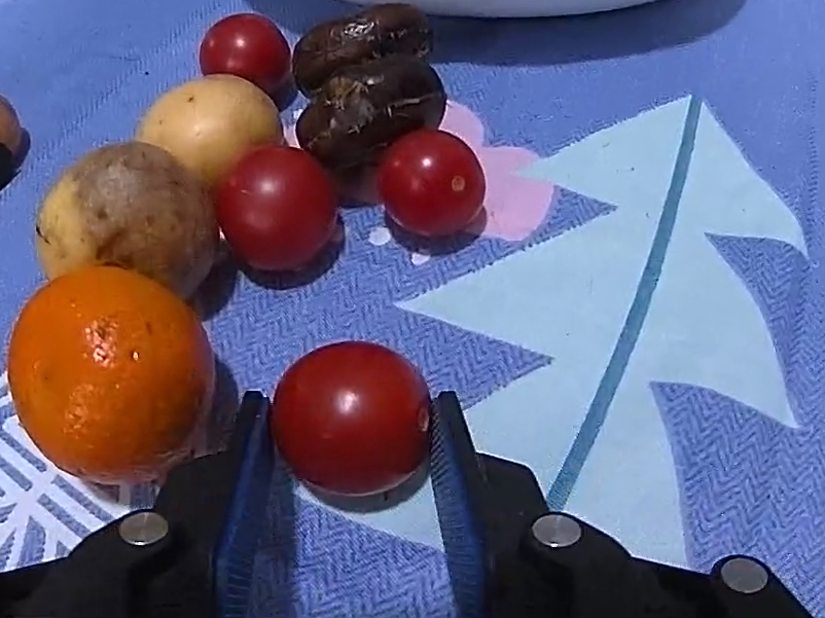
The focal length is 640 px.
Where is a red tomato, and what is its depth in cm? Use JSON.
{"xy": [352, 416], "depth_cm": 11.0}
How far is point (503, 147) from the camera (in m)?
0.18
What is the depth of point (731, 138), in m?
0.17
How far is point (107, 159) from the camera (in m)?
0.14
